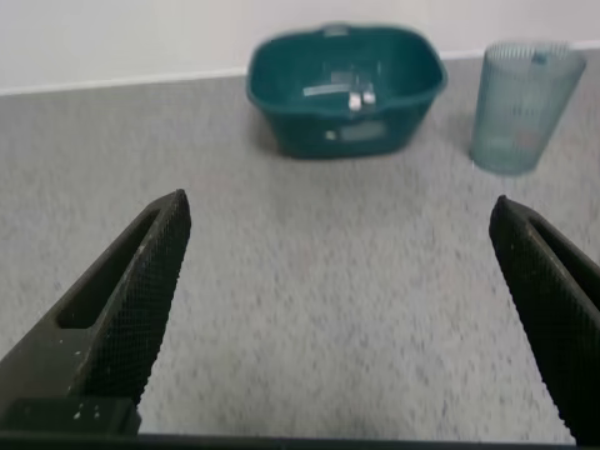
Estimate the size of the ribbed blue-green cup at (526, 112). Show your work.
Actual size: about 13.2 cm
Edge pixels: (516, 174), (538, 42)
Size in pixels = sqrt((538 - 516)^2 + (174 - 42)^2) = 134 px
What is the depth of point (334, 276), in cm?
34.1
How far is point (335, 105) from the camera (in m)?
0.54
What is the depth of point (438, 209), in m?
0.39
